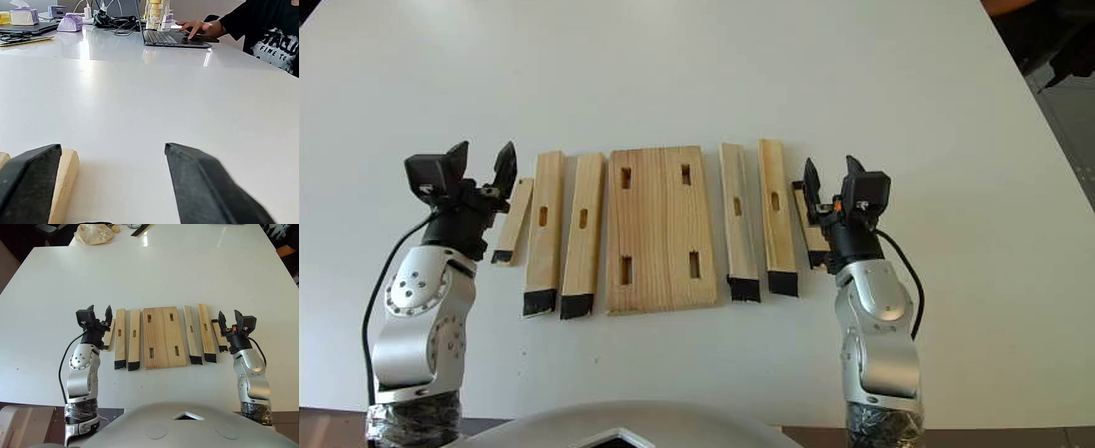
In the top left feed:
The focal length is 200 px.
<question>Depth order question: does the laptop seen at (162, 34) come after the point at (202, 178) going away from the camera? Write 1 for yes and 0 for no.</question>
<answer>1</answer>
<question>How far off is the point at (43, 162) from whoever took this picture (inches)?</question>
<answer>It's about 3.0 inches away.</answer>
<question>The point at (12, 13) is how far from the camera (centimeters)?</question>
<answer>Roughly 79.5 centimeters from the viewpoint.</answer>
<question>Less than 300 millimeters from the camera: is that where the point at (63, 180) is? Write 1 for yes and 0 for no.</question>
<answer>1</answer>
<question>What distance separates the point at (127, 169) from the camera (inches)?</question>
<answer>It's about 7.5 inches away.</answer>
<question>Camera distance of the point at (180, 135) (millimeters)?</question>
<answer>261 millimeters, roughly.</answer>
